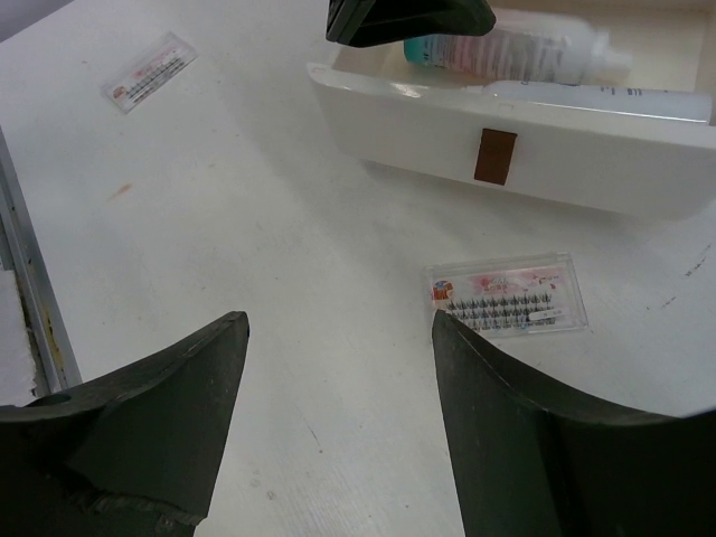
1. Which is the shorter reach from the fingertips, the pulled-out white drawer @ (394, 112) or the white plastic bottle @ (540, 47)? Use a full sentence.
Of the pulled-out white drawer and the white plastic bottle @ (540, 47), the one with less distance to the fingertips is the pulled-out white drawer.
